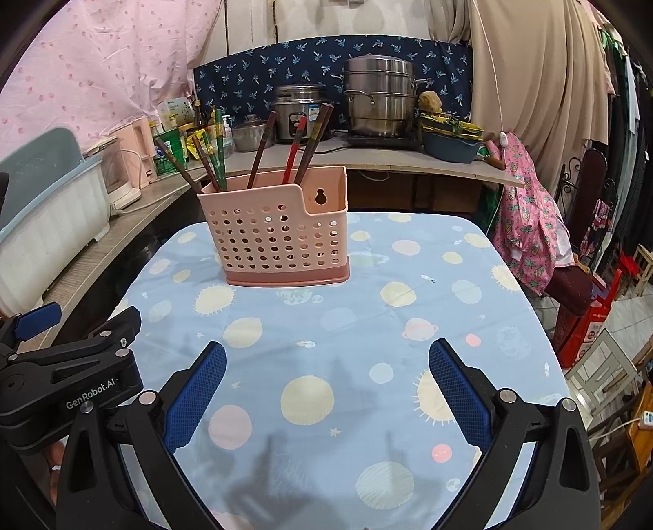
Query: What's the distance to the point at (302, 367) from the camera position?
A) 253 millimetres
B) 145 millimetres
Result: A) 253 millimetres
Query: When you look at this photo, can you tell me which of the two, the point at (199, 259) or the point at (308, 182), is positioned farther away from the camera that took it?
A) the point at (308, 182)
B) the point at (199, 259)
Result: B) the point at (199, 259)
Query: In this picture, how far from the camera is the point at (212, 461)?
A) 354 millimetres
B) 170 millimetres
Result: B) 170 millimetres
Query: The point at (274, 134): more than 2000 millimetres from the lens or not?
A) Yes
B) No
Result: B) No
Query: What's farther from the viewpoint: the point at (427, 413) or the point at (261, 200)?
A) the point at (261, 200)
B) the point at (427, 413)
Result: A) the point at (261, 200)
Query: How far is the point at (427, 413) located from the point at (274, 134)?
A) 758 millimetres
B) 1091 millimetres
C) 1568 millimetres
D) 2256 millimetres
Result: B) 1091 millimetres
